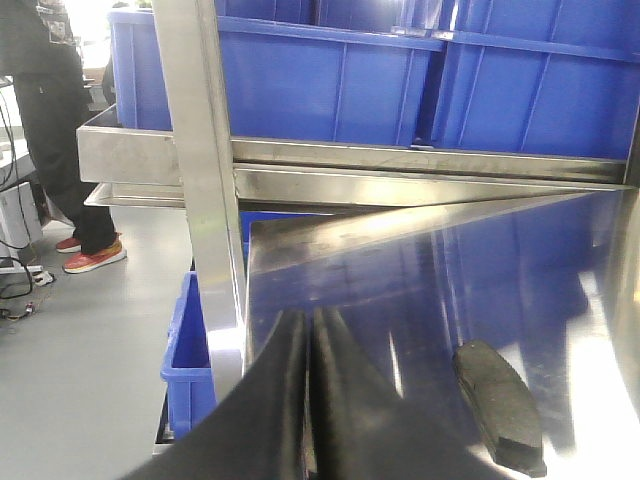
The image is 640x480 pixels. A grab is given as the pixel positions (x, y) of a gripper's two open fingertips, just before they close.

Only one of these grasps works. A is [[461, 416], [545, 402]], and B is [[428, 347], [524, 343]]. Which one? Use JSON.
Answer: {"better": "A", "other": "slips"}

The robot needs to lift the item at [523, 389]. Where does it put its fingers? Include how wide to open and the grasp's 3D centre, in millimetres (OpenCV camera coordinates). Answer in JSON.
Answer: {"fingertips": [[453, 398], [540, 394]], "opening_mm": 57, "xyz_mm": [124, 116, 324]}

